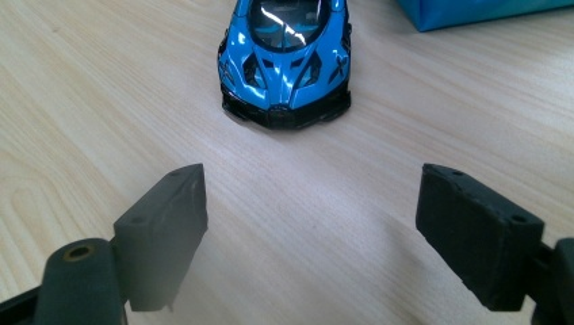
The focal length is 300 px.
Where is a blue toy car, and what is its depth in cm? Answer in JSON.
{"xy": [283, 53], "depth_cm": 14.4}
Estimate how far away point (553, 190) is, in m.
0.12
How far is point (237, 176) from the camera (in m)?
0.14
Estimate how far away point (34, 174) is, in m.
0.15
